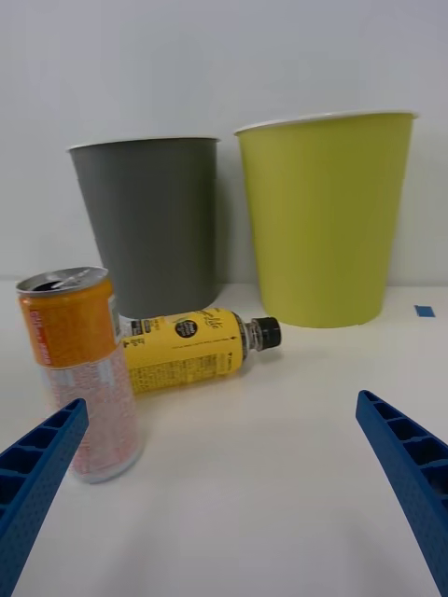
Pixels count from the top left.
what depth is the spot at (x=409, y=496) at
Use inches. That's 4.0 in.
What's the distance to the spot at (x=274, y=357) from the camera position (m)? It's roughly 0.383 m from the lens.
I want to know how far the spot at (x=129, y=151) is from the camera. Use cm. It's roughly 42.4 cm from the lens.
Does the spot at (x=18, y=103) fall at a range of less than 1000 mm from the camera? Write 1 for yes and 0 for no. 1
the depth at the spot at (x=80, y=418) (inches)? The depth is 5.6 in.
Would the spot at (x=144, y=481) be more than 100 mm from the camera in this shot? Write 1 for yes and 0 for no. 1
